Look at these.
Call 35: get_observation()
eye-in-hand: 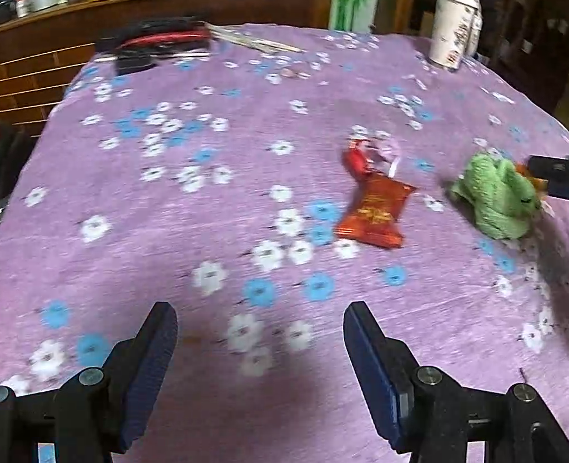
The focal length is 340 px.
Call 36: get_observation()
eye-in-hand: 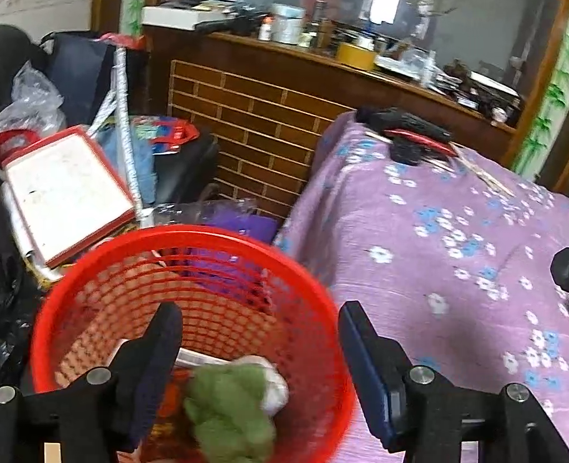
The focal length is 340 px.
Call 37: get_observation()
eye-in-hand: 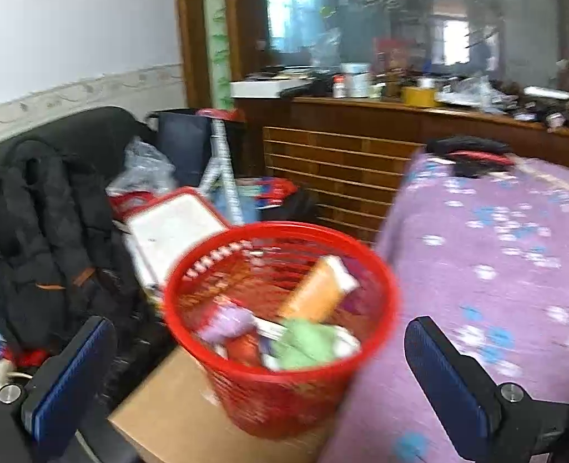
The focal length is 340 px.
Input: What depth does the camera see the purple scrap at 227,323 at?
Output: 31.0cm
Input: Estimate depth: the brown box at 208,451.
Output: 31.9cm
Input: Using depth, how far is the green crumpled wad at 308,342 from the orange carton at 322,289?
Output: 6.6cm
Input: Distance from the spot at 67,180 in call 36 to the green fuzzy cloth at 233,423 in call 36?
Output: 61.0cm
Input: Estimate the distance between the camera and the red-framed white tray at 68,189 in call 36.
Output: 58.2cm
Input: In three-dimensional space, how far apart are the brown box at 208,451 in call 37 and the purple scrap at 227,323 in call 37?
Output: 16.4cm
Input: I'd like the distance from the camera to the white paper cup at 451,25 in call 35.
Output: 53.6cm
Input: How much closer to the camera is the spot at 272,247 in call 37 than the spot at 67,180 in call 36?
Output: 20.6cm
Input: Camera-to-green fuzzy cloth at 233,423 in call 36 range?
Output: 20.4cm
